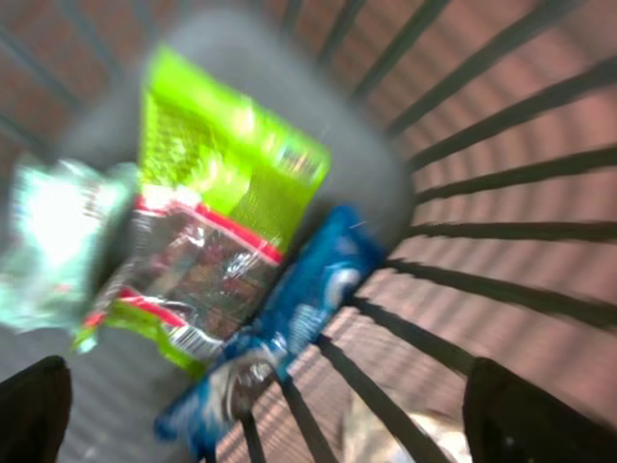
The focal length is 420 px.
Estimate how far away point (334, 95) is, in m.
0.30
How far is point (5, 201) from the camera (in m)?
0.29
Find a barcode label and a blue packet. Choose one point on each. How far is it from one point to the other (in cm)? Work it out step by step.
Barcode label: at (189, 340), depth ≈ 28.4 cm
Blue packet: at (341, 256), depth ≈ 26.7 cm
Offset in the image plane ≈ 11.5 cm
Depth offset = 28.4 - 26.7 = 1.7 cm
Distance = sqrt(offset in the image plane^2 + depth offset^2) = sqrt(11.5^2 + 1.7^2) = 11.6 cm
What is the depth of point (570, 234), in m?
0.16
